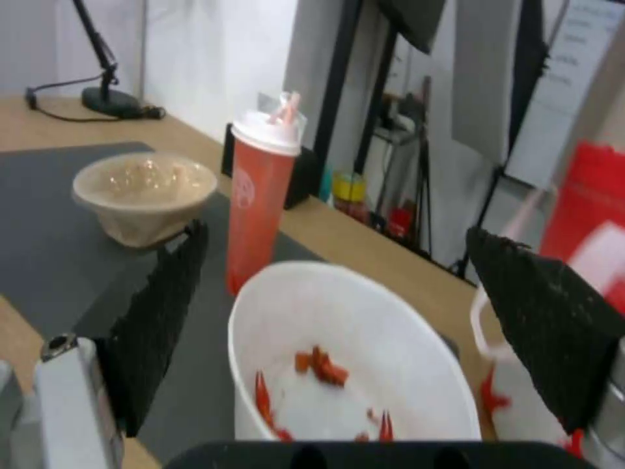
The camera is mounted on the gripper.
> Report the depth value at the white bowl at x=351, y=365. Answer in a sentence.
From where the picture was taken, the white bowl at x=351, y=365 is about 39.7 cm away.
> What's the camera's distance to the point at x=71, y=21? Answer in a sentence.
The depth of the point at x=71, y=21 is 107.4 cm.
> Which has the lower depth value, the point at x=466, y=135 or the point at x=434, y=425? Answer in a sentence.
Of the point at x=434, y=425 and the point at x=466, y=135, the one nearer the lens is the point at x=434, y=425.
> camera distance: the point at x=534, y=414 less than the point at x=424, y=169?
yep
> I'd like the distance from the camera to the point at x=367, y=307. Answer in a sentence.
The point at x=367, y=307 is at a depth of 39.0 cm.
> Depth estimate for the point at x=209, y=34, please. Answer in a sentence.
The range from the camera to the point at x=209, y=34 is 92.1 cm.
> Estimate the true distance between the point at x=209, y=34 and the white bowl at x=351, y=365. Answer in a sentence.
A straight line from the point at x=209, y=34 to the white bowl at x=351, y=365 would be 84.7 cm long.
